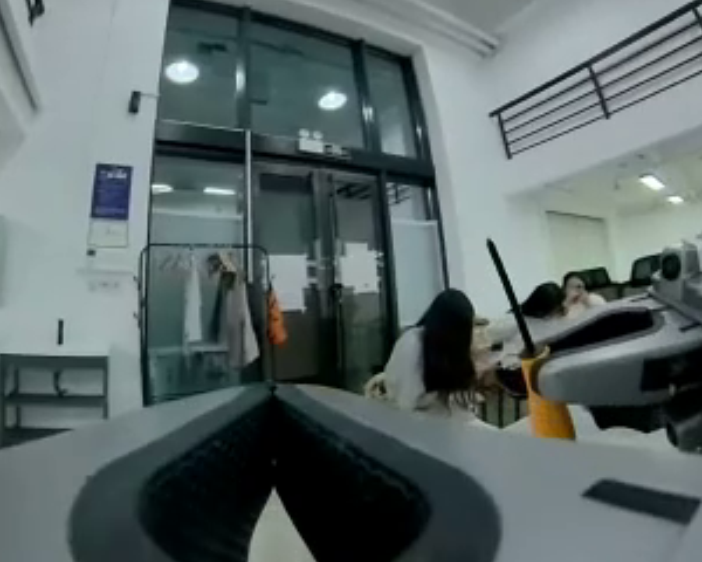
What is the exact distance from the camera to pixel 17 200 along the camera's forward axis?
1.797 m

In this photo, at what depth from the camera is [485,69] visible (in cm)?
510.0

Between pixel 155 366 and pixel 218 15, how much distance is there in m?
3.776

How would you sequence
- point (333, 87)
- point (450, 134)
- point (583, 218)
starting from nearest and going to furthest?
1. point (333, 87)
2. point (450, 134)
3. point (583, 218)

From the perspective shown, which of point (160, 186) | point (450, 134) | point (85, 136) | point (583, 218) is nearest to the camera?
point (85, 136)

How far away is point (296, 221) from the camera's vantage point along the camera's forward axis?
11.258 feet

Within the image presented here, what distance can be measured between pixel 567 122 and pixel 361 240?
125.81 inches

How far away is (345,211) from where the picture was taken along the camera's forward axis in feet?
12.395

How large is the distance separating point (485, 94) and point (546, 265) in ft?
9.333

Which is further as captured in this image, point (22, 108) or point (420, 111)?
point (420, 111)

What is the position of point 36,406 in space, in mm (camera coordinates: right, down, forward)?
(-2044, 966, 1802)

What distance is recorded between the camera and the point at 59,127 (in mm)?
1966

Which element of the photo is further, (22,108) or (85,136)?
(85,136)

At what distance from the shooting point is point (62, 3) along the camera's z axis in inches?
73.59

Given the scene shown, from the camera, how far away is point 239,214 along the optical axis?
310.4cm

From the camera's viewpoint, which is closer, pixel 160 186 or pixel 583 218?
pixel 160 186

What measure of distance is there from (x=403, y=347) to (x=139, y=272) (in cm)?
197.8

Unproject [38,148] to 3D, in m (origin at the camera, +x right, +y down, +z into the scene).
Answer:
(-2.326, -0.930, 1.875)

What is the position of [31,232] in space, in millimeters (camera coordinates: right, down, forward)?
(-2247, -258, 1868)

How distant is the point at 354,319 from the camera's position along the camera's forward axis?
147.89 inches

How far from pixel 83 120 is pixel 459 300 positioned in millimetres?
2906

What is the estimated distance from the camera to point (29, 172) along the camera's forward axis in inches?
72.44

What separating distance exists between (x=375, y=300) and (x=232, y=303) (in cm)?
178.7
